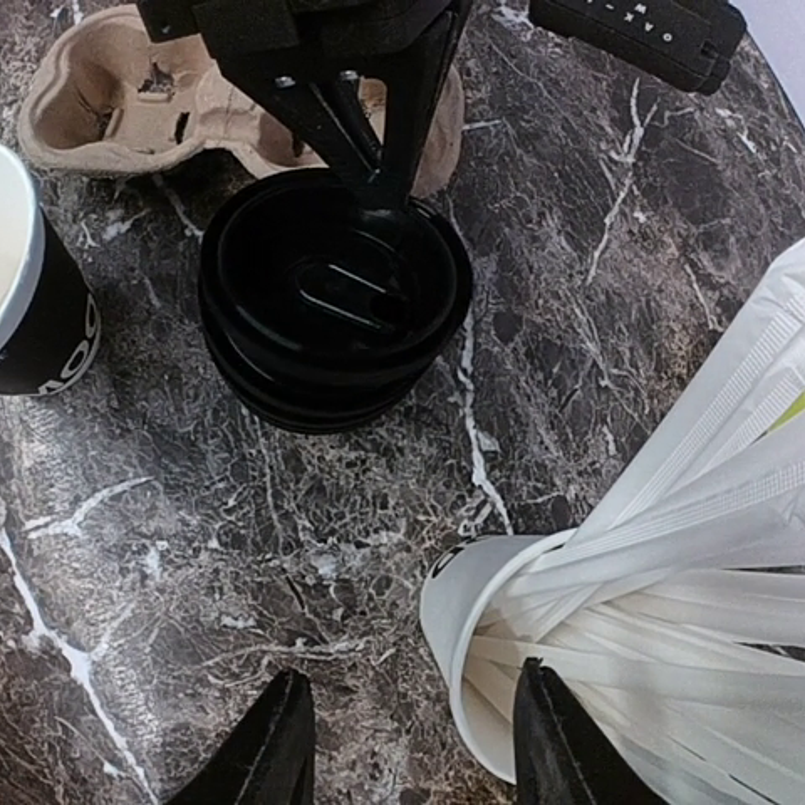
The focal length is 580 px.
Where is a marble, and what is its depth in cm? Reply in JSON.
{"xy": [121, 552], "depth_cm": 23.5}
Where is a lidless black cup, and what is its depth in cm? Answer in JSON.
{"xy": [334, 297], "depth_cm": 19.5}
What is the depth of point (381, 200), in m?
0.186
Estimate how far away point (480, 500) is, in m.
0.272
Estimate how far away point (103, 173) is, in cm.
21.4
